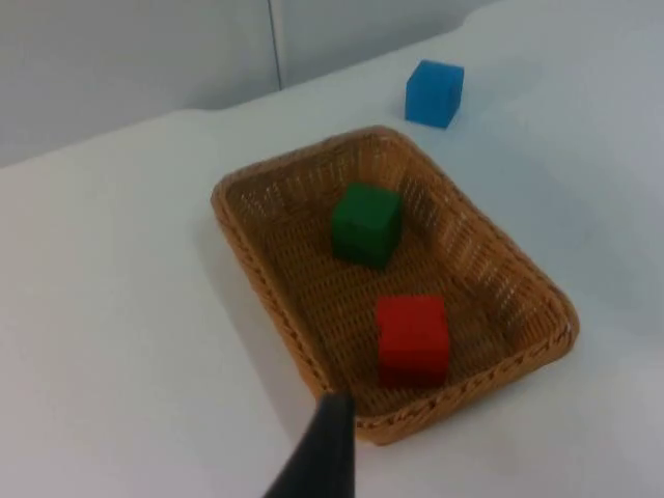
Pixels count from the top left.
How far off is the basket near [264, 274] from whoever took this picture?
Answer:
I'd say 49.3 cm.
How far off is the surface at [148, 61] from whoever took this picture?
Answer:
I'd say 69.7 cm.
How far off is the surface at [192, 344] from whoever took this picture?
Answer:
I'd say 52.8 cm.
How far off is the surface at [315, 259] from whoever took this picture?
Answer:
I'd say 57.1 cm.
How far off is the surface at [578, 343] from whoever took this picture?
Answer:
I'd say 51.3 cm.
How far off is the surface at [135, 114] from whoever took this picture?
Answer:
I'd say 73.1 cm.
